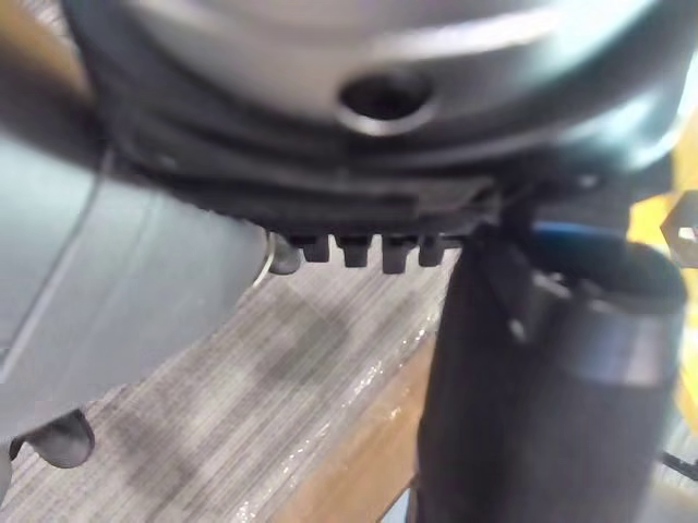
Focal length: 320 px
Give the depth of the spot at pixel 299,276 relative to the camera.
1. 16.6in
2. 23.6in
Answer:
2
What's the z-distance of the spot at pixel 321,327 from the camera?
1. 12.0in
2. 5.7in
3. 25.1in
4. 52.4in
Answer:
3
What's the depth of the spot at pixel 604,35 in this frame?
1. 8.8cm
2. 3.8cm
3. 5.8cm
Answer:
2
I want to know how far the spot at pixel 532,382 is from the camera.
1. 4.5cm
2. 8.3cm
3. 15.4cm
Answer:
1
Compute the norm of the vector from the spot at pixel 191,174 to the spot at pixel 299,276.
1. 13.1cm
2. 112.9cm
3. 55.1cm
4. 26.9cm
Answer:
3
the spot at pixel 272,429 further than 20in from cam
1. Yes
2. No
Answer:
1
